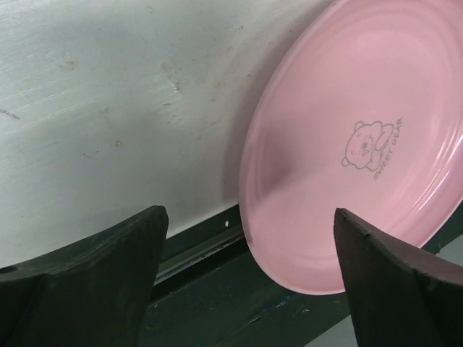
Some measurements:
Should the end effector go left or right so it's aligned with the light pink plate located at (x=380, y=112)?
right
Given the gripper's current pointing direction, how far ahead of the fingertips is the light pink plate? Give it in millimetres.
75 mm
